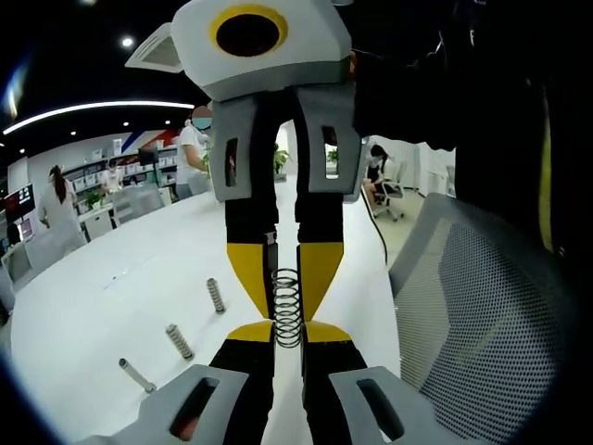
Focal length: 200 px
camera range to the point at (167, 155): 4.76m
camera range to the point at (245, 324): 0.24m
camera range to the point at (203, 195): 1.30m
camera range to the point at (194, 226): 0.64m
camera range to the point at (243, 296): 0.30m
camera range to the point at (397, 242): 2.19m
